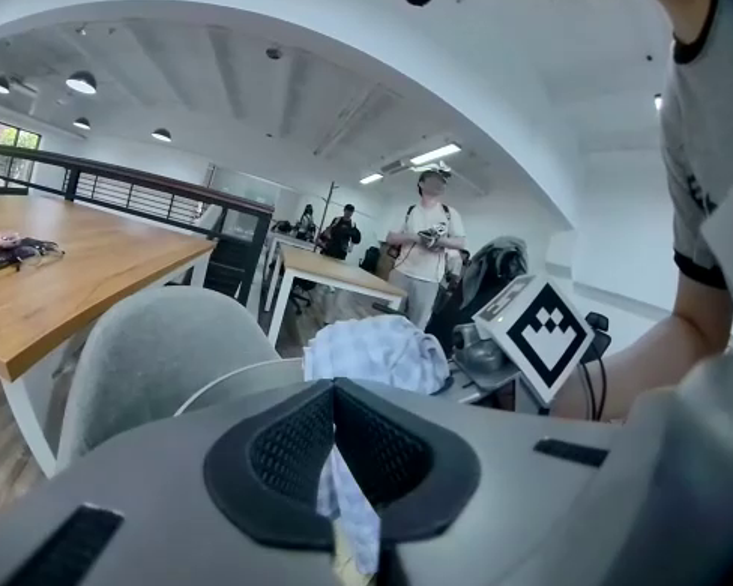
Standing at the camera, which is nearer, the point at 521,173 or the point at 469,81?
the point at 469,81

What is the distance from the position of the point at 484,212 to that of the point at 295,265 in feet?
12.886

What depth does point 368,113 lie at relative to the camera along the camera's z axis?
332.8 centimetres

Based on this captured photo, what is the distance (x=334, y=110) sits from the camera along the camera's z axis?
352.1 cm

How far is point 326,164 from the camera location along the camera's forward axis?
17.347 feet

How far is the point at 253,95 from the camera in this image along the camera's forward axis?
321.8 centimetres

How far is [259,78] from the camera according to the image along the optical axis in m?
2.718

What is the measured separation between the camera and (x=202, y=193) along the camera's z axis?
88.9 centimetres

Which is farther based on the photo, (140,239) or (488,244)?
(488,244)

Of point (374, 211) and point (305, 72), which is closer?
point (305, 72)

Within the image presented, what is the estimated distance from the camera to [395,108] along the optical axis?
9.961 ft

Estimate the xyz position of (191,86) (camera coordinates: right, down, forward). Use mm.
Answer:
(-3515, -4319, 2717)

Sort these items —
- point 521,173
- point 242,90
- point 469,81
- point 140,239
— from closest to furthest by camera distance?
point 140,239, point 469,81, point 521,173, point 242,90

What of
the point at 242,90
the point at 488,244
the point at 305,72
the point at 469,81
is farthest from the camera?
the point at 242,90

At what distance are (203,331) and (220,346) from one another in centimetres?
3.6

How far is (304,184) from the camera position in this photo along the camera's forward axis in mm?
5264

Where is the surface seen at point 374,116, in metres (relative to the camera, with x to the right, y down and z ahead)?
(0.239, -3.157, 3.405)

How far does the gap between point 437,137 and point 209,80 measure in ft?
14.944

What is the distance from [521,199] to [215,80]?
5.967 m

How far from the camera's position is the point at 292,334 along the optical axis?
1862 mm

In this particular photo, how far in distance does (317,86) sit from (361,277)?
369.1cm

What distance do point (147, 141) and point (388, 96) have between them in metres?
6.054

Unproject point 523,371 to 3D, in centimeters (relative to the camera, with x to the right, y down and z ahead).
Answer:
(9.3, 4.7, 12.1)
